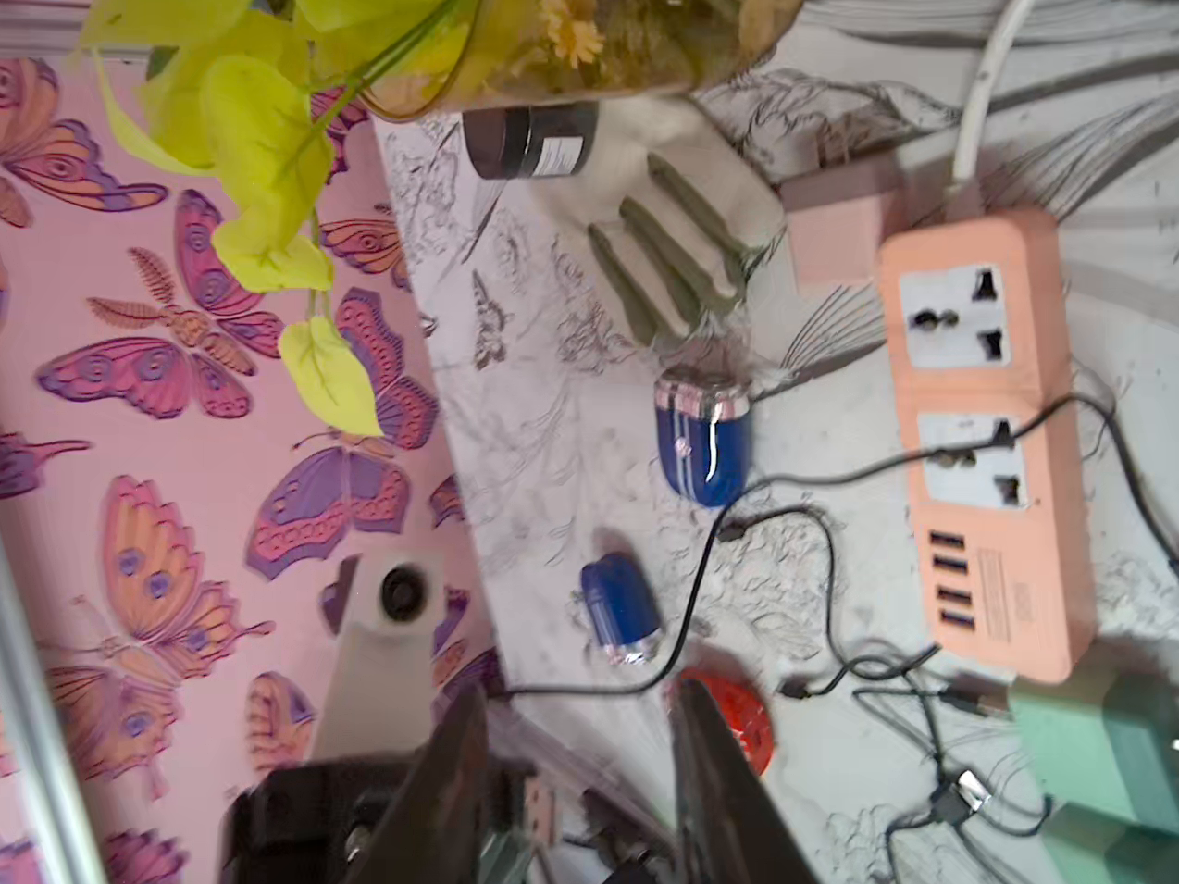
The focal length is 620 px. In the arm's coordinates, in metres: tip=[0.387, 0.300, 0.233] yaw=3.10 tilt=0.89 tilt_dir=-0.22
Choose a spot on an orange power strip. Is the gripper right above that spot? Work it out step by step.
Orange power strip: pixel (972, 437)
Spot straight below the gripper: (1025, 403)
Gap right in the picture ≈ -0.013 m
Gap up in the picture ≈ -0.017 m
Picture right, in the arm's axes = (cos(yaw), sin(yaw)) = (cos(3.10), sin(3.10)) = (-0.999, 0.042)
Picture up, in the arm's axes = (-sin(yaw), cos(yaw)) = (-0.042, -0.999)
Move = gap right × picture right + gap up × picture up = -0.013 × (-0.999, 0.042) + (-0.017) × (-0.042, -0.999) = (0.014, 0.016) m
Goal = tip + move = (0.387, 0.300) + (0.014, 0.016) = (0.401, 0.316) m
Distance to move = √(0.014² + 0.016²) = 0.021 m
Lined up (within 0.02 m)? 0.021 ≥ 0.02, so no
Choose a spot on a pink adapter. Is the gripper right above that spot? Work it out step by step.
Pink adapter: pixel (837, 234)
Spot straight below the gripper: (1025, 403)
Gap right in the picture ≈ -0.076 m
Gap up in the picture ≈ 0.045 m
Picture right, in the arm's axes = (cos(yaw), sin(yaw)) = (cos(3.10), sin(3.10)) = (-0.999, 0.042)
Picture up, in the arm's axes = (-sin(yaw), cos(yaw)) = (-0.042, -0.999)
Move = gap right × picture right + gap up × picture up = -0.076 × (-0.999, 0.042) + 0.045 × (-0.042, -0.999) = (0.074, -0.048) m
Goal = tip + move = (0.387, 0.300) + (0.074, -0.048) = (0.461, 0.252) m
Distance to move = √(0.074² + (-0.048)²) = 0.088 m
Lined up (within 0.02 m)? 0.088 ≥ 0.02, so no
